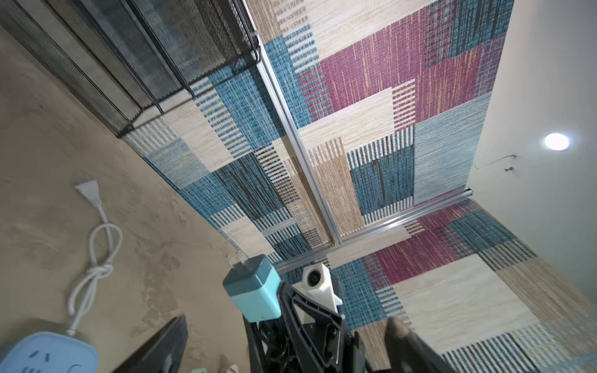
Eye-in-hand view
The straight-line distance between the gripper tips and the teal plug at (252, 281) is fifty-five millimetres.
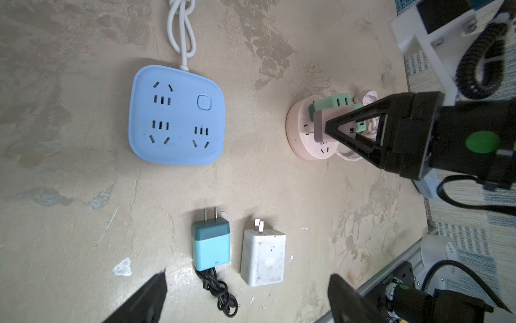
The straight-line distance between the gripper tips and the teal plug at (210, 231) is one hundred twenty-five millimetres.
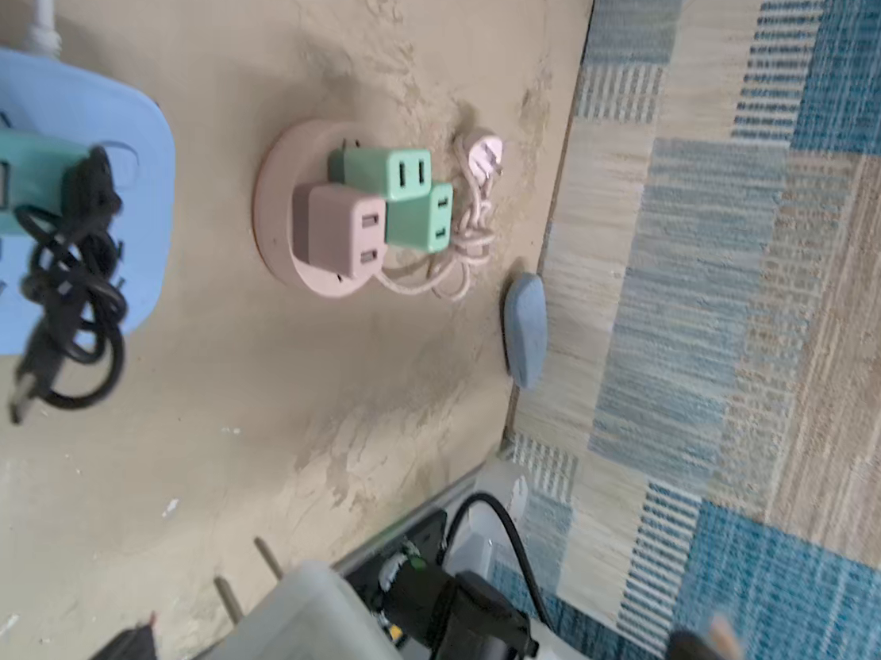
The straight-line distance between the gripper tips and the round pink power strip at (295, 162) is two hundred forty-eight millimetres.
